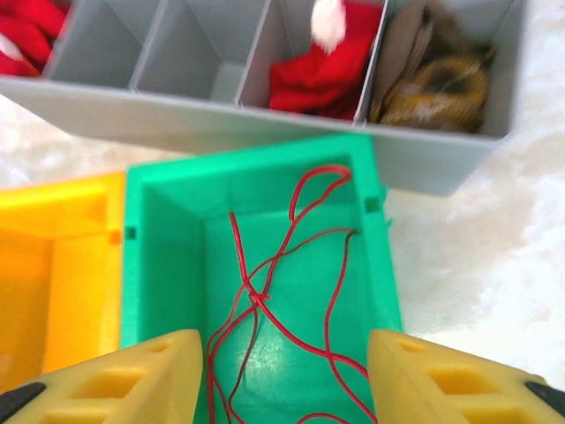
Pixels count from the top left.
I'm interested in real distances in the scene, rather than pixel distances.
* **direct distance the spot at column 463, row 18–the spot at column 192, row 68:** 163 mm
* **pixel of the green bin:** column 247, row 163
